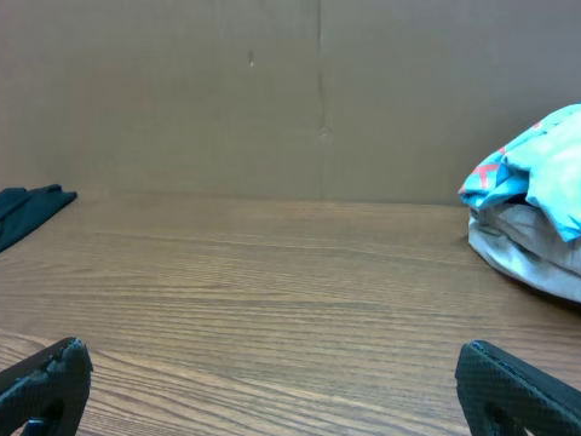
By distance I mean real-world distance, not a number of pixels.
d(the spot at pixel (308, 368), the spot at pixel (458, 112)):
0.40 m
estimated depth of the spot at pixel (420, 391):
0.30 m
farther item, the spot at pixel (430, 131) vs the spot at pixel (432, 342):
the spot at pixel (430, 131)
the spot at pixel (93, 403) z distance from camera:
0.31 m
